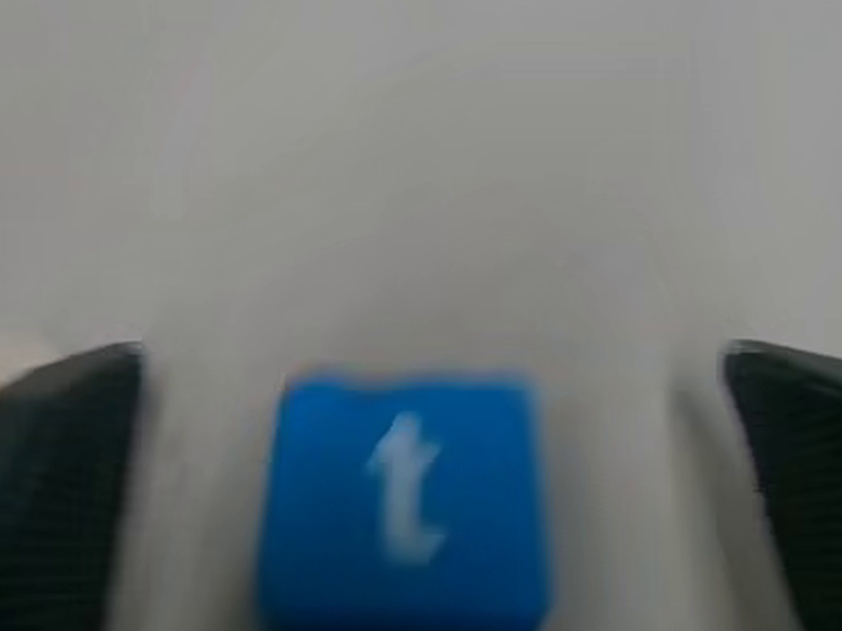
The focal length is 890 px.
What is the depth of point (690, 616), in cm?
9.6
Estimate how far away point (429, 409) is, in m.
0.100
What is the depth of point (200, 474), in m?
0.108
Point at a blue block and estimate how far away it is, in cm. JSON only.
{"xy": [405, 524], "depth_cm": 9.1}
